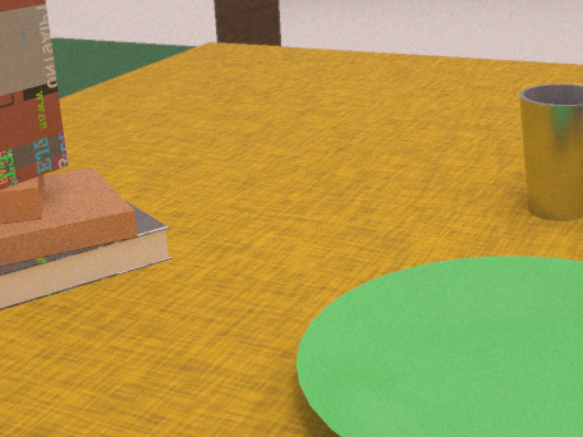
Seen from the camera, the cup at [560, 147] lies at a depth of 29.4 in.
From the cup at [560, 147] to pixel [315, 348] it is 11.6 in.
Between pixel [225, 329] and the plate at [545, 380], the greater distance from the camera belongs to pixel [225, 329].
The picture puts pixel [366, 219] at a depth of 31.5 in.
